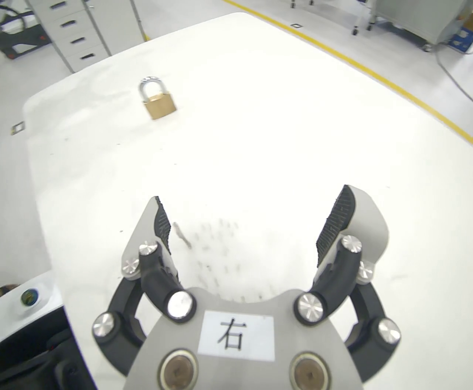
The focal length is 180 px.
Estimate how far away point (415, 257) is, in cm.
18.6
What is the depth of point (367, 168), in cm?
24.0
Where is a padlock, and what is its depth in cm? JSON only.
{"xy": [159, 102], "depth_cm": 27.5}
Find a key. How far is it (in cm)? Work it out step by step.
Position in the image: (181, 235)
Endpoints: (172, 223), (190, 249)
Apparent size = sqrt((190 - 172)**2 + (249 - 223)**2) = 32 px
Actual size ~ 3.9 cm
Depth = focal length * actual size / apparent size = 180 * 3.9 / 32 = 21.9 cm
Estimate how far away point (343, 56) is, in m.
1.73
